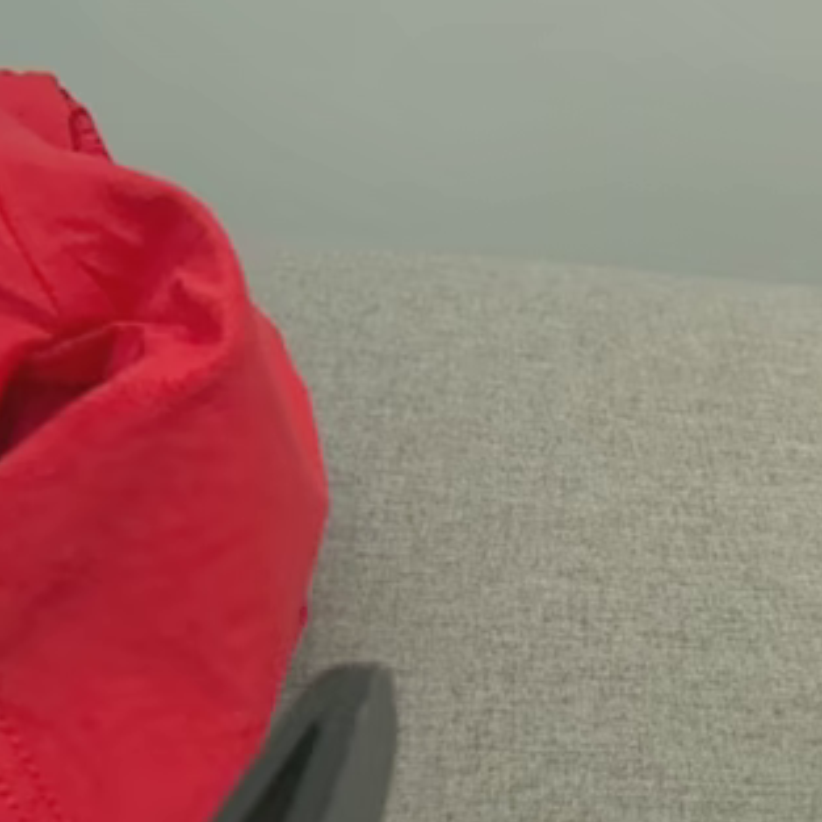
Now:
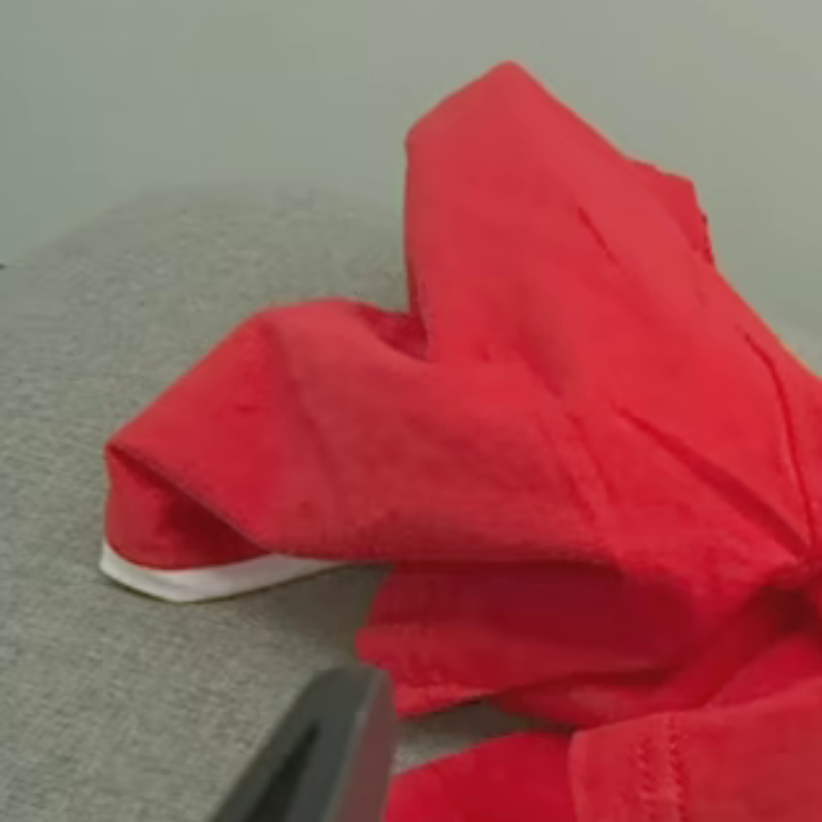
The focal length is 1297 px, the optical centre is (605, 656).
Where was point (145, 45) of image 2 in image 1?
out of view
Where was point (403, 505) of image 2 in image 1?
out of view
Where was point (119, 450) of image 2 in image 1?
out of view
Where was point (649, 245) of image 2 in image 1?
out of view
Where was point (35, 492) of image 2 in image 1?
out of view
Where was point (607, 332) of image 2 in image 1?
out of view
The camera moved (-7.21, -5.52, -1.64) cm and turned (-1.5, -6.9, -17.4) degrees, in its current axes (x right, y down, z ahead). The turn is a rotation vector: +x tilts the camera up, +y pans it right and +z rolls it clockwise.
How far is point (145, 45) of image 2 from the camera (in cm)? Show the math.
Match in image 1: out of view, so can't triangulate
Depth by eye ≈ 61.2 cm
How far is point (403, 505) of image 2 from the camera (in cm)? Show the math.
Match in image 1: out of view, so can't triangulate
Depth by eye ≈ 22.1 cm
